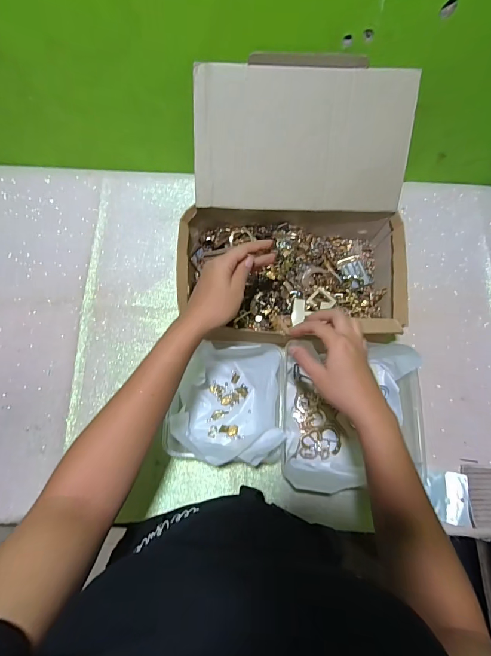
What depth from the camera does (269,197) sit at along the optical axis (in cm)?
56.1

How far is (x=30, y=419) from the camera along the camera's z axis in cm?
55.8

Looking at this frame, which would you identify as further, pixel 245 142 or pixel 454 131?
pixel 454 131

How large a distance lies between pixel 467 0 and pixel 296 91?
228mm

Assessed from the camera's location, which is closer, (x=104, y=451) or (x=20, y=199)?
(x=104, y=451)

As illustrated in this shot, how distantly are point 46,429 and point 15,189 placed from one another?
44.8 centimetres

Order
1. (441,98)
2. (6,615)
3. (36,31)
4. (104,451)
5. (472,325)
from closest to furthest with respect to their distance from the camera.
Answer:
(6,615)
(104,451)
(36,31)
(441,98)
(472,325)

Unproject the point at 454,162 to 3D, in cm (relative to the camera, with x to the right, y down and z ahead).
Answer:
(38.7, -30.7, 65.8)

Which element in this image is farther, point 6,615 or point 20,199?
point 20,199

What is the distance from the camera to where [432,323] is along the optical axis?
631mm

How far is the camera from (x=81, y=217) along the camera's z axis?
66.3 cm

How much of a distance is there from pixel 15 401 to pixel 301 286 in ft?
1.593

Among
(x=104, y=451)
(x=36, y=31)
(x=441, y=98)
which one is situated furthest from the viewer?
(x=441, y=98)

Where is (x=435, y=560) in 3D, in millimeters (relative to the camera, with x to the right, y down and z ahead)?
(167, 203, 333)

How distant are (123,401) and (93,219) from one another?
0.442 m

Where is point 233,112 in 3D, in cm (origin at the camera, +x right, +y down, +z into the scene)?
(-1.7, -31.3, 50.8)

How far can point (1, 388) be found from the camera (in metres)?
0.567

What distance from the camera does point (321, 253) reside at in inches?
24.83

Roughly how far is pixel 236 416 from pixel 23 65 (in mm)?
598

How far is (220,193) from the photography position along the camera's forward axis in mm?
548

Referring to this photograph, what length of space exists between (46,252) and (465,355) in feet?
2.460

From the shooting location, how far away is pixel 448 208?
2.271 ft

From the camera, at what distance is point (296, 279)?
1.986 ft
